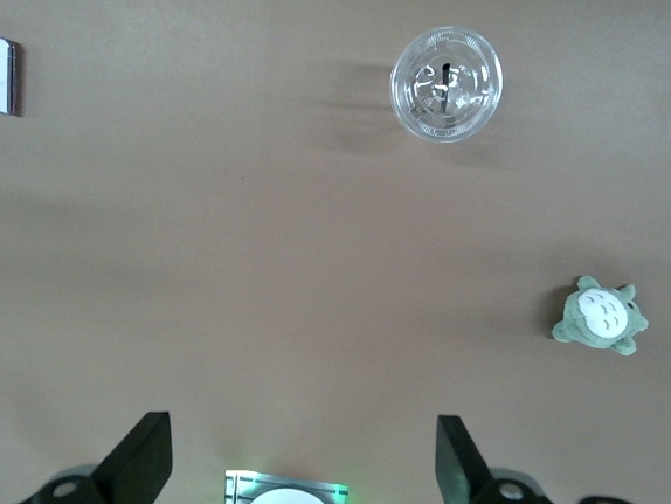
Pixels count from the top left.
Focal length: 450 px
How far away does the surface at 443,275 sit from the point where this was shot?
Answer: In camera coordinates, the surface at 443,275 has a depth of 60.3 cm.
How far away does the surface at 222,33 sit from the point where this was shot?
Answer: In camera coordinates, the surface at 222,33 has a depth of 53.5 cm.
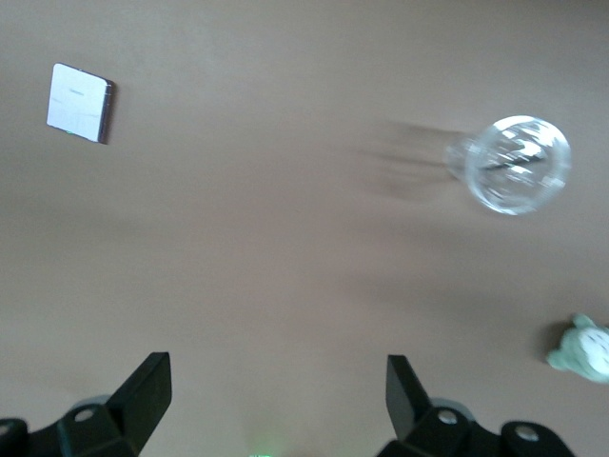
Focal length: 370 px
How far away does the surface at 205,327 sit from the point where this was shot?
Answer: In camera coordinates, the surface at 205,327 has a depth of 59.9 cm.
How far away does the surface at 169,124 sit from the point where this was shot?
Answer: In camera coordinates, the surface at 169,124 has a depth of 51.3 cm.
